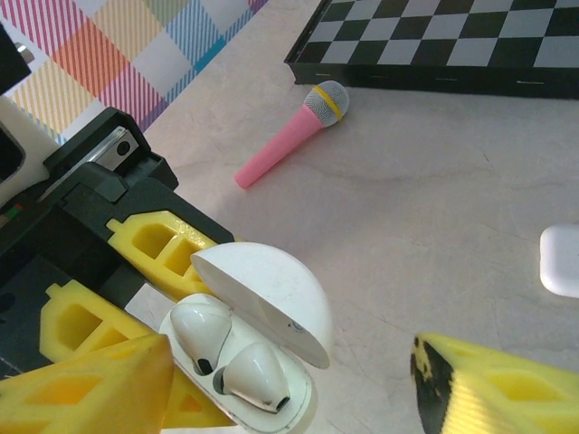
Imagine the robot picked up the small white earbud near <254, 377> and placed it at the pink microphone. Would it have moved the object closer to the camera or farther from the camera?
farther

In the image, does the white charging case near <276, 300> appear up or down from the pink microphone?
down

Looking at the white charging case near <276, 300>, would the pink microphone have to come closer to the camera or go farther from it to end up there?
closer

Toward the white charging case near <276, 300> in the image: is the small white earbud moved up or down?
up

